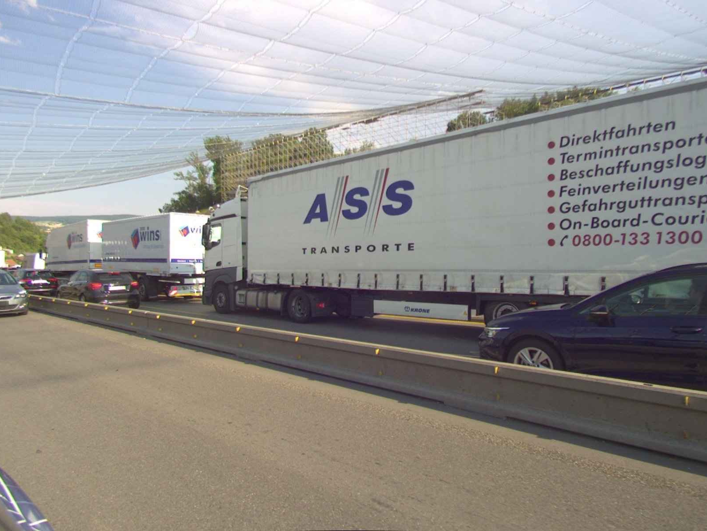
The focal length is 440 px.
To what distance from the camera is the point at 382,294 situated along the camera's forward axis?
1028 cm

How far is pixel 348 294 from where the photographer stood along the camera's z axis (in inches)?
480

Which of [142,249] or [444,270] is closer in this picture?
[444,270]

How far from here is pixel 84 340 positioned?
30.2 feet

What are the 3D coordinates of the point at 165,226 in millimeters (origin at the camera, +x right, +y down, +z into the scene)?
(-7550, -1529, 17622)

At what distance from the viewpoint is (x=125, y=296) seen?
1473 centimetres

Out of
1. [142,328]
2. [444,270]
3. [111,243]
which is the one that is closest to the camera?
[444,270]

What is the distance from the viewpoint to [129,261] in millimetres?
19965

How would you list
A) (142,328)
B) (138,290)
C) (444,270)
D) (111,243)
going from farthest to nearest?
(111,243) → (138,290) → (142,328) → (444,270)

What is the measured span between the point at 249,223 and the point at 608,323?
1024 cm

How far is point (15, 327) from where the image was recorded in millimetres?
11343

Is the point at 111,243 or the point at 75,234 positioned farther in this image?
the point at 75,234

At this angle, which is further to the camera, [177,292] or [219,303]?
[177,292]

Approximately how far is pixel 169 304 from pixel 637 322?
17.6 meters

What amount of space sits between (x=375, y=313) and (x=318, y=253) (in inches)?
88.2

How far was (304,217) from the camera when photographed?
11421 millimetres

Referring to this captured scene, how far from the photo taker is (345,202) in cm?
1049

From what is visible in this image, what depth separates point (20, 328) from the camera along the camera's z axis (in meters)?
11.1

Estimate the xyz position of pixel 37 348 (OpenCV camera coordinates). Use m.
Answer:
(-5.93, 1.51, 8.25)

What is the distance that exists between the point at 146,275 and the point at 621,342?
1841cm

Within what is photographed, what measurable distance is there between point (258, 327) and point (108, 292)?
659 centimetres

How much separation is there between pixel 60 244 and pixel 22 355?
75.9ft

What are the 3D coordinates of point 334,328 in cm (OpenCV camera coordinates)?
(-47, 148, 1075)
